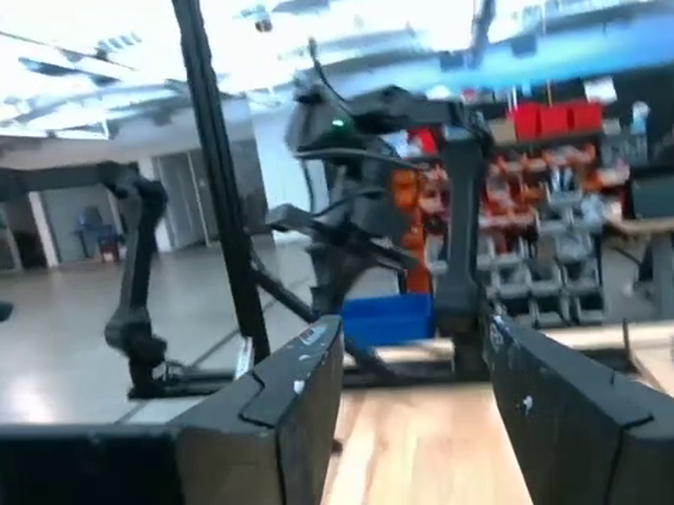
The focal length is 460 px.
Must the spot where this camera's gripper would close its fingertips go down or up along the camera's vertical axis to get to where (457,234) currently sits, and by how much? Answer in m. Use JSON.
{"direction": "up", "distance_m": 0.047}

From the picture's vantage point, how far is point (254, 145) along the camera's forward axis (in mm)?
5633

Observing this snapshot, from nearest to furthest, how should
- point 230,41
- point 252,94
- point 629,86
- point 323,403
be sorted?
point 323,403
point 629,86
point 230,41
point 252,94

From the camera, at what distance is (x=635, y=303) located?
9.652ft

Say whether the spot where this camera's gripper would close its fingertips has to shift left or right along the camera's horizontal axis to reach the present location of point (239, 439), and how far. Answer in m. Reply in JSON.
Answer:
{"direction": "left", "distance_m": 0.028}

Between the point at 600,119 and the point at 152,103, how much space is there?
16.229ft

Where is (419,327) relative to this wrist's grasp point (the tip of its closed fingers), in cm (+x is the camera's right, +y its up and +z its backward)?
(41.5, -37.3, -223.8)

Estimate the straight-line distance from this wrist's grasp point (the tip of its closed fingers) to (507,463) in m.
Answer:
0.509

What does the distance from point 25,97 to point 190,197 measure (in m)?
2.073

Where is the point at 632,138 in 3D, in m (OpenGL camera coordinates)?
(2.982, 1.156, -4.351)

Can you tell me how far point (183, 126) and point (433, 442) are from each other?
5490 millimetres

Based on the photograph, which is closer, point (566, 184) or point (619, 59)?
point (566, 184)

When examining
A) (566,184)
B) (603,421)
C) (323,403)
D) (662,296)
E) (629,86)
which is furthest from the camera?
(629,86)

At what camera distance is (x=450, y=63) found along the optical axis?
4901 mm

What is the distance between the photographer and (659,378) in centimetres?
37.9

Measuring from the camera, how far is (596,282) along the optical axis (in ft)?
6.983

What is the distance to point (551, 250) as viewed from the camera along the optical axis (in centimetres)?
217.2

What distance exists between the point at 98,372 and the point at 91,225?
2.915m

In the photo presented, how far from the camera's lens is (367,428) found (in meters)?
0.651

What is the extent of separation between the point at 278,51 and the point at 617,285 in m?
4.243

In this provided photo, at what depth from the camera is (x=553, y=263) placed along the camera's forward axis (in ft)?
7.144

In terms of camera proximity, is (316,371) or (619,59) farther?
(619,59)

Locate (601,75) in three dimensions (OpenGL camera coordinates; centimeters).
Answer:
(269.9, 181.2, -442.1)

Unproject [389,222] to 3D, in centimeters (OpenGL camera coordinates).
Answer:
(6.0, 3.4, -50.4)

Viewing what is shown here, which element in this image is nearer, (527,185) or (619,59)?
(527,185)

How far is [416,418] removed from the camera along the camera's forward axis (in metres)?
0.650

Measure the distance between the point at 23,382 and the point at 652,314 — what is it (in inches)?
166.46
